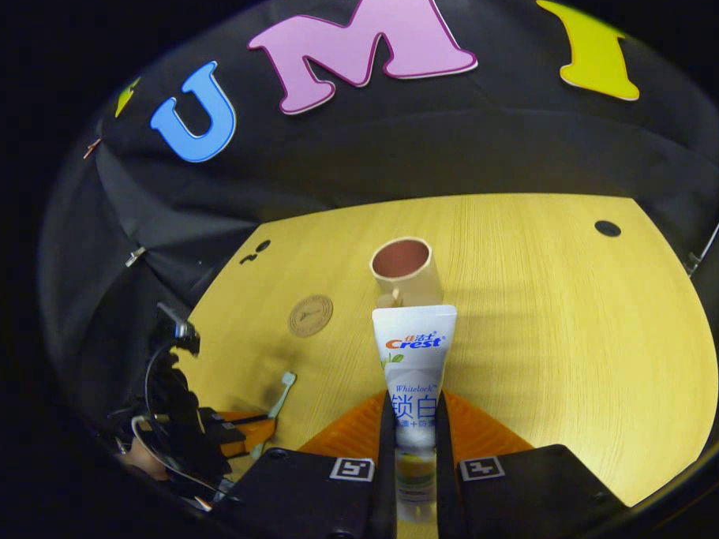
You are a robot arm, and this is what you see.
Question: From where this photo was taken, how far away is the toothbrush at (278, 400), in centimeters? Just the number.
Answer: 31.1

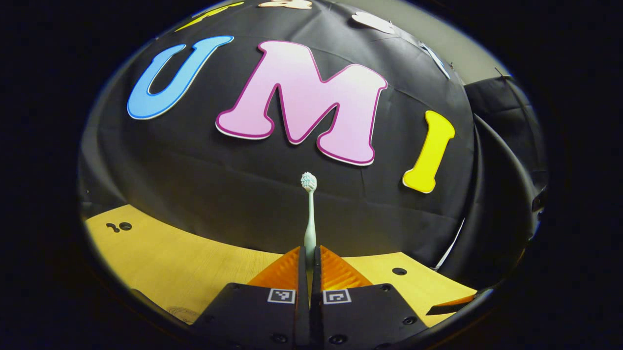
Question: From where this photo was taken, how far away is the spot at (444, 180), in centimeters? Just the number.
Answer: 43.3

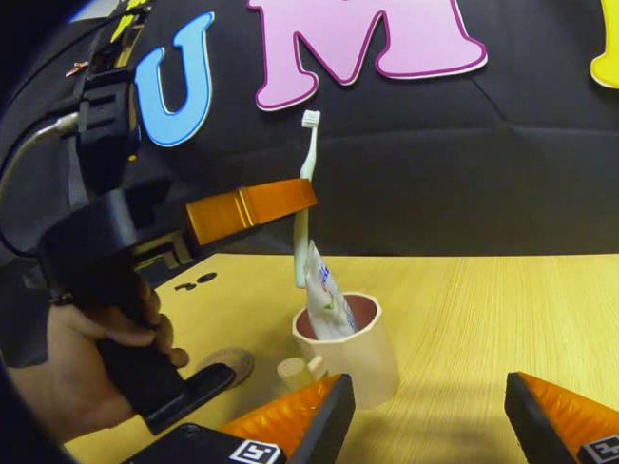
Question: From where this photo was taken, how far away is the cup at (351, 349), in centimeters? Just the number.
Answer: 20.1

